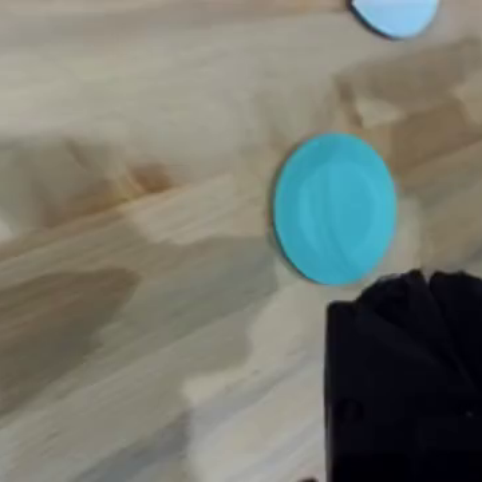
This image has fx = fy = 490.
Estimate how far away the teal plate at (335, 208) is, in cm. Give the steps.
Actual span ≈ 11.4 cm
Opposite edges: (329, 284), (337, 133)
Apparent span = √((337 − 329)² + (284 − 133)²) = 151 px
Distance = focal length × actual span / apparent span = 490 × 11.4 / 151 = 37.0 cm
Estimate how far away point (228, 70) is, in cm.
32.2
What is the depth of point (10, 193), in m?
0.25
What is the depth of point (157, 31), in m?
0.29
